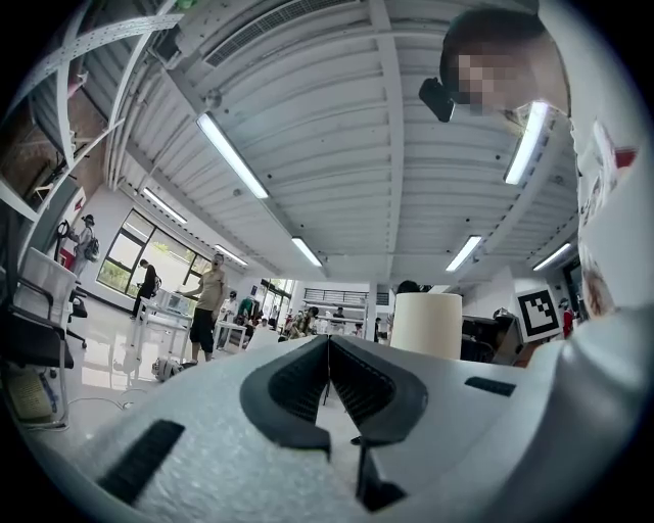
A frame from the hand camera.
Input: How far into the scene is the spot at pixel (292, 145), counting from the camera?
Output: 158cm.
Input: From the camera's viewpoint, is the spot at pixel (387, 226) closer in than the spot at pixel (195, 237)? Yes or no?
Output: Yes.
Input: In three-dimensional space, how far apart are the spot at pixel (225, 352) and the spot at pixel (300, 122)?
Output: 481cm.
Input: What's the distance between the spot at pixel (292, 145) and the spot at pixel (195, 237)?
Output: 473cm.
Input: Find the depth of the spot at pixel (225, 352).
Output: 312cm.
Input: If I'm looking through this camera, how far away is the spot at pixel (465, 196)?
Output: 170cm.
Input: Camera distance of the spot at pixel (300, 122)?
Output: 132cm.
